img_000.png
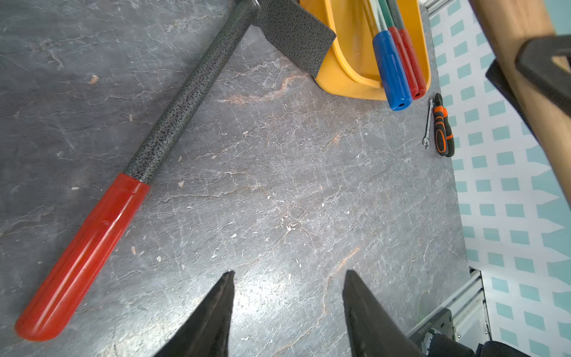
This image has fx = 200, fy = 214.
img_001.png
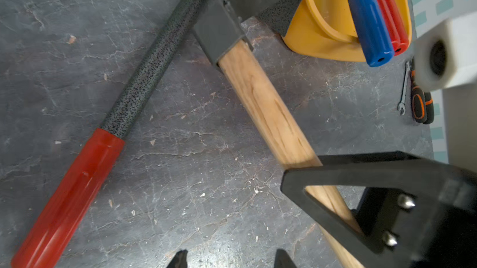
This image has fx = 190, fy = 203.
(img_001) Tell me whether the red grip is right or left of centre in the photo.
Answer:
Left
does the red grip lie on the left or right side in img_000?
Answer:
Left
